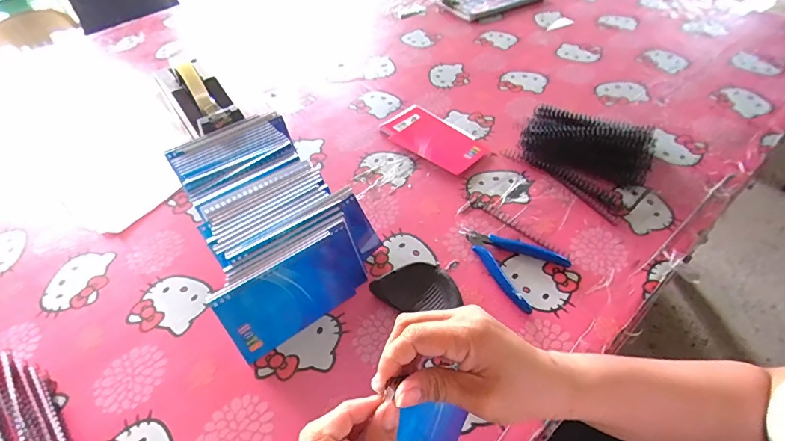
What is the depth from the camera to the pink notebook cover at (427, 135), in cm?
63.5
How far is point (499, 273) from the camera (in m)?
0.473
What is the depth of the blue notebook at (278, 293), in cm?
42.9
